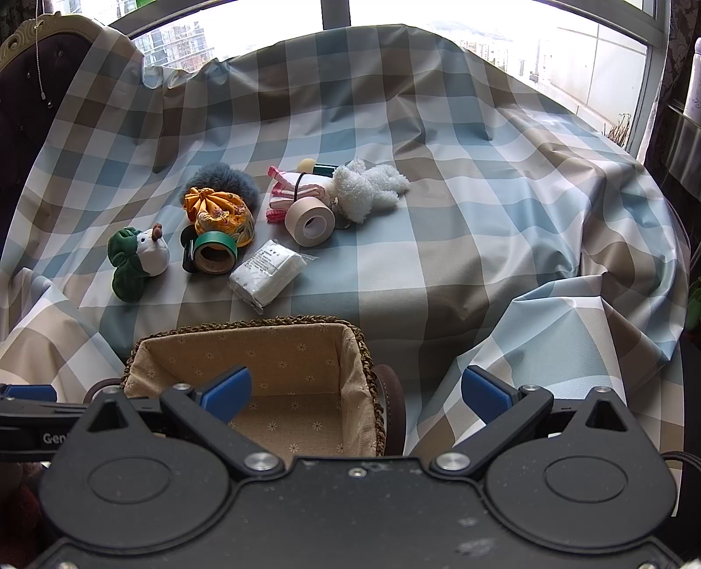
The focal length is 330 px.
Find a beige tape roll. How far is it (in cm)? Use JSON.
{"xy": [310, 222], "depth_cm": 33.3}
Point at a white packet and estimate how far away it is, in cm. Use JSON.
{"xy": [274, 265], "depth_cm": 29.2}
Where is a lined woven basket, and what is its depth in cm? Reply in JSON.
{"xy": [295, 413], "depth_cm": 31.1}
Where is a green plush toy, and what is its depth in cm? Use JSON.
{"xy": [139, 255], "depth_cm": 29.8}
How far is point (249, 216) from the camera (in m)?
0.35
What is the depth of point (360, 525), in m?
0.04
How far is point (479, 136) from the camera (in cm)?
52.0
